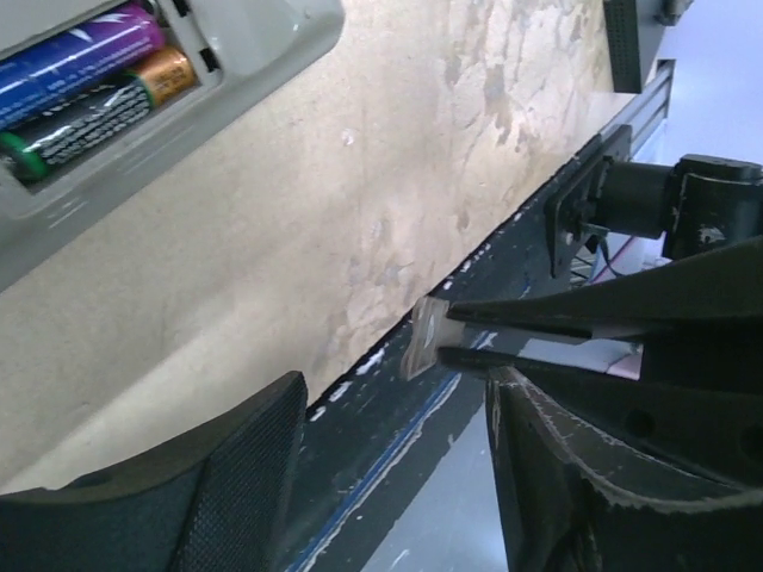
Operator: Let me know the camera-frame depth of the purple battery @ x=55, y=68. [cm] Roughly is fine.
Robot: 10 centimetres
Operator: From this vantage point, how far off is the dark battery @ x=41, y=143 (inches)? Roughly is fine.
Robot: 4 inches
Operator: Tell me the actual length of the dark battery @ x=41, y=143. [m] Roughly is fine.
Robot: 0.04 metres
